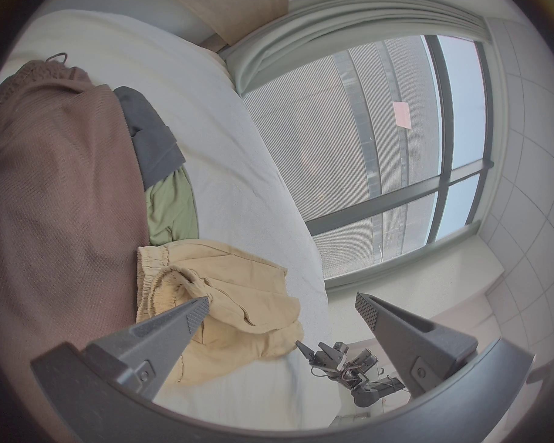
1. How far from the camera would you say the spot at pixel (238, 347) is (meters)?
0.216 meters
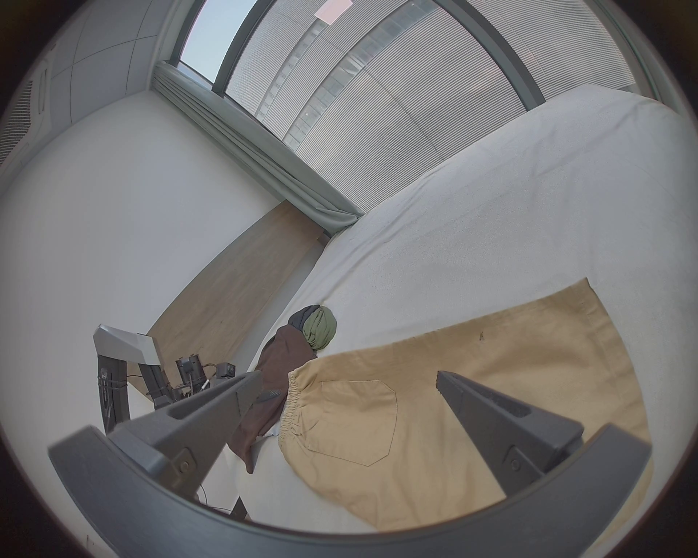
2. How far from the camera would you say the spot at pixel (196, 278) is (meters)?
0.810 meters
